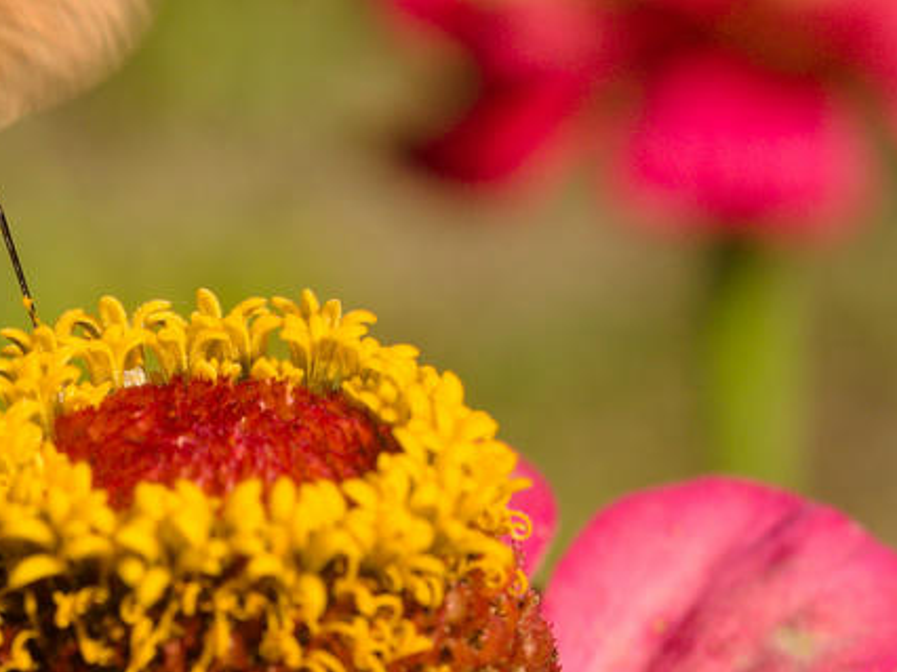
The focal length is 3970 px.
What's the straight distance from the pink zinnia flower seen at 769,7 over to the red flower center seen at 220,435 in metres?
0.175 m

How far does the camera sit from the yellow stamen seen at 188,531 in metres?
0.171 m

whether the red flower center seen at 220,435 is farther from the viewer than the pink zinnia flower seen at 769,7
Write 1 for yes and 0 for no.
0

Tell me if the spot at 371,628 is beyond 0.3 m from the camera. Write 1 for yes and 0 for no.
0

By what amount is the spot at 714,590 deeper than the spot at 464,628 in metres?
0.028 m

